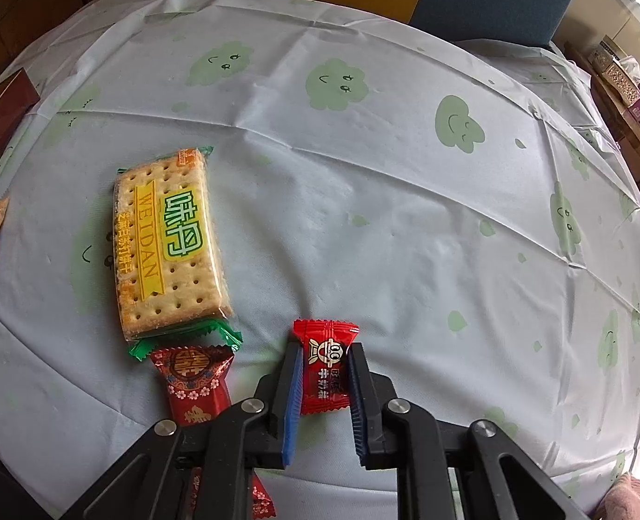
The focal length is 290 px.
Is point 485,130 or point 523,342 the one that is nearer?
point 523,342

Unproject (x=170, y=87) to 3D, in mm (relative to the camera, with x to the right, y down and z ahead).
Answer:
(-112, -131, 164)

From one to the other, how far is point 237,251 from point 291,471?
4.26 inches

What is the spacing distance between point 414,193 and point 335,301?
8.1 centimetres

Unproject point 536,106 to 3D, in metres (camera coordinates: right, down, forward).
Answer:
(0.250, -0.184, 0.224)

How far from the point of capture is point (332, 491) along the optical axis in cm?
10.2

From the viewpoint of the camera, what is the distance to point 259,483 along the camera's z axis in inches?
3.64

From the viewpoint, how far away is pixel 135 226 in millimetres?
112

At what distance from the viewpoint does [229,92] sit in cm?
16.7

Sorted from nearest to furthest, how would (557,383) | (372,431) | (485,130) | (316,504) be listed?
1. (372,431)
2. (316,504)
3. (557,383)
4. (485,130)

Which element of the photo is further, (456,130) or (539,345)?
(456,130)

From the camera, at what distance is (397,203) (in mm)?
155

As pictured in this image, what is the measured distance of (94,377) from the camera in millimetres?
101

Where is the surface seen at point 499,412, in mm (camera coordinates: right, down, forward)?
(103, 86, 123)

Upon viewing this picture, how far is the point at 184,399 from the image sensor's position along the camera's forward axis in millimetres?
94

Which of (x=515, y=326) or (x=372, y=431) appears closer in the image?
(x=372, y=431)

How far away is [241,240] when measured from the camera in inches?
5.38

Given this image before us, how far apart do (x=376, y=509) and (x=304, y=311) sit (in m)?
0.110

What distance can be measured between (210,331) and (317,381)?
1.94 inches

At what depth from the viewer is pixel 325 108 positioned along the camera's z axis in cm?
17.2

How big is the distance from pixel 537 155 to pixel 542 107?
0.368 ft

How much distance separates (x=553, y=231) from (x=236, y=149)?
0.775 feet

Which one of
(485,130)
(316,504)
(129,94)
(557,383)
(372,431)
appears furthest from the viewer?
(485,130)
